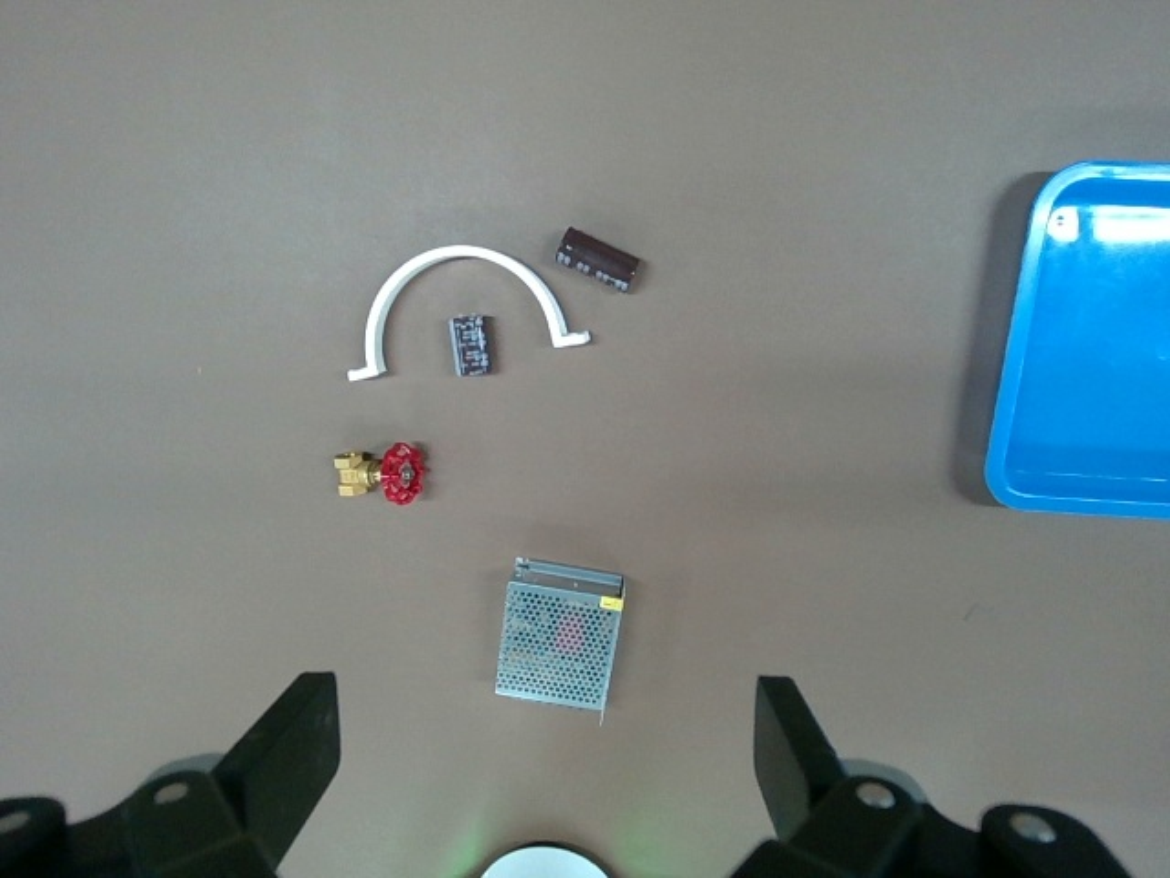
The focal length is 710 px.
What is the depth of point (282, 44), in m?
0.550
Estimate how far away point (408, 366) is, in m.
0.601
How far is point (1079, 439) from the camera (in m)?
0.575
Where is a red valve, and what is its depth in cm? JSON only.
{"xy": [404, 467], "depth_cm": 59.1}
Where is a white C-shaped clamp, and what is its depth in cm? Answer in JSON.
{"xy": [375, 324], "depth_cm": 57.3}
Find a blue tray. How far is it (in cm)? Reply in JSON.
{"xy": [1083, 406], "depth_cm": 56.9}
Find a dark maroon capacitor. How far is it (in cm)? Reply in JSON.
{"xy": [582, 255], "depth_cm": 54.7}
